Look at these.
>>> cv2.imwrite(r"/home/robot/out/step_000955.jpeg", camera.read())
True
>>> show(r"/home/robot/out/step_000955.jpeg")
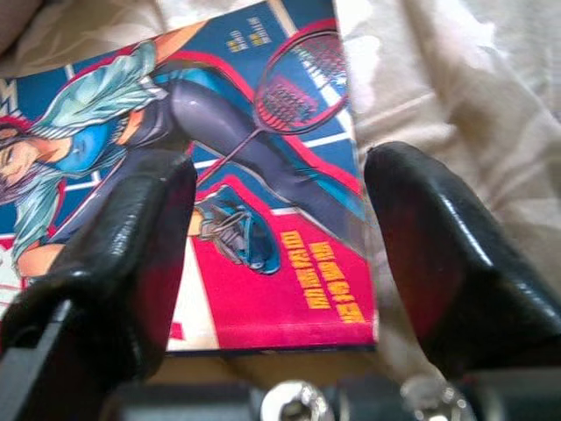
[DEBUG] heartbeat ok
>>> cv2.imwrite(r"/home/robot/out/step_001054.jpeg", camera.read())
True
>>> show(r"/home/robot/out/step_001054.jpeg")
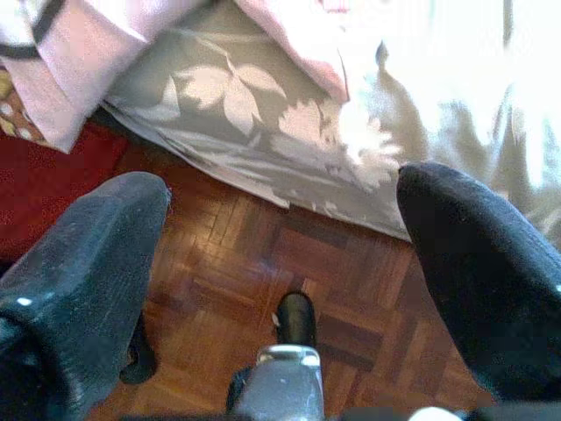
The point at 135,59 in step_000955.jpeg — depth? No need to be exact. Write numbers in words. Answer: Seven inches.
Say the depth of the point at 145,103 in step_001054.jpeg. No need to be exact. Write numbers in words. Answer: Thirteen inches.
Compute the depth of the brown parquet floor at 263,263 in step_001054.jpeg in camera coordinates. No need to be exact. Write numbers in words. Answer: Twenty-eight inches.
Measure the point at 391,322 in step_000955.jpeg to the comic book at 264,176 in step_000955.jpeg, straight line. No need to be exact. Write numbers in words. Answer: Three inches.
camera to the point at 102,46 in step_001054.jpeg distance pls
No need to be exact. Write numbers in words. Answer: Ten inches.
